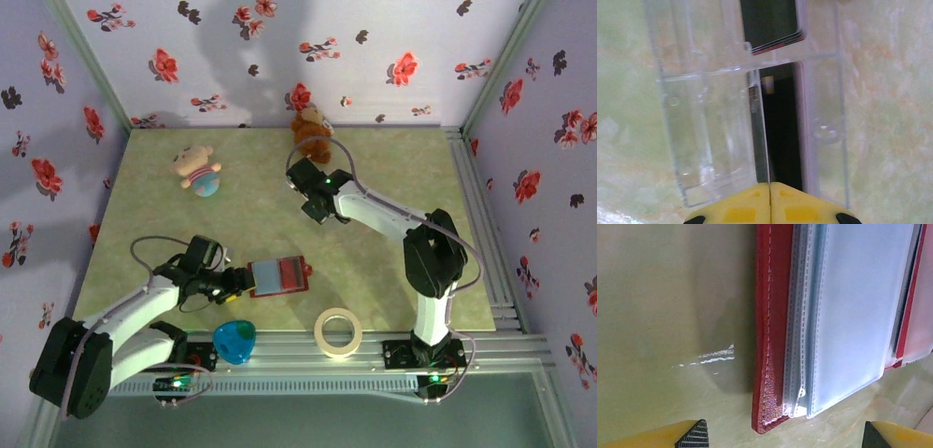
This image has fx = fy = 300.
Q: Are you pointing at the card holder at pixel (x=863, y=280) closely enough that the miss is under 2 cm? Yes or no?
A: no
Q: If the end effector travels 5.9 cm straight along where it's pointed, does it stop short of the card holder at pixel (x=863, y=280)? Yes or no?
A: no
